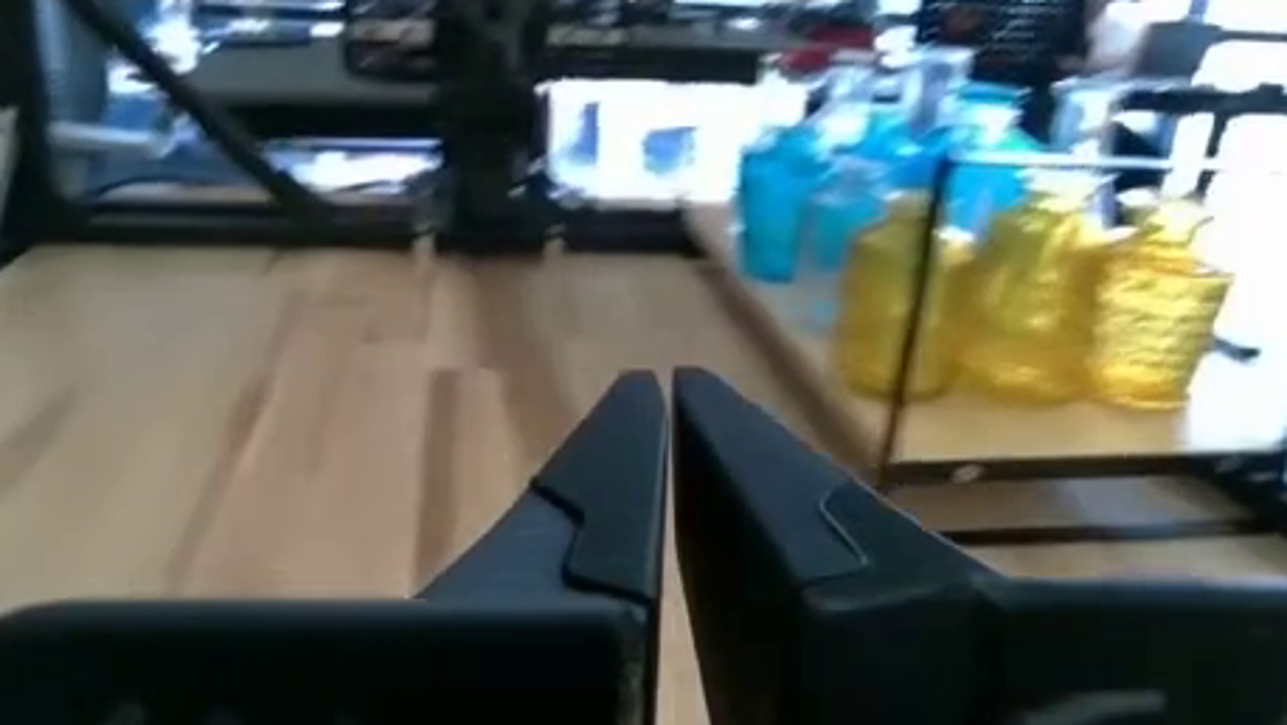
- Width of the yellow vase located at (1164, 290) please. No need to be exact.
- It's about 0.06 meters across.
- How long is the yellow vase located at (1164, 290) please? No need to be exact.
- Maybe 0.10 meters.
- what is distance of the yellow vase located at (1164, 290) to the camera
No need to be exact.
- 0.44 meters, roughly.
